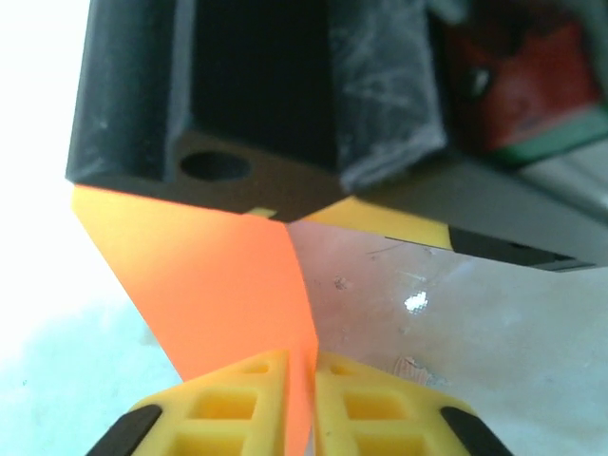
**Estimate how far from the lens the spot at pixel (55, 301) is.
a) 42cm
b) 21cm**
b)

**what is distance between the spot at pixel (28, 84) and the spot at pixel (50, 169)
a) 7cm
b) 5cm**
a)

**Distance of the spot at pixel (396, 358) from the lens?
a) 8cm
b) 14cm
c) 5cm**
b)

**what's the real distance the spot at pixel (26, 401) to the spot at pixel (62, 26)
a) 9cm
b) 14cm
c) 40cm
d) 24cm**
d)

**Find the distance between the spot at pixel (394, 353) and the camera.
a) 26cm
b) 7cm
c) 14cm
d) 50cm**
c)

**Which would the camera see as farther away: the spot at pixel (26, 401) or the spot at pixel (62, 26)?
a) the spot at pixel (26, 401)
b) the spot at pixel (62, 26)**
b)

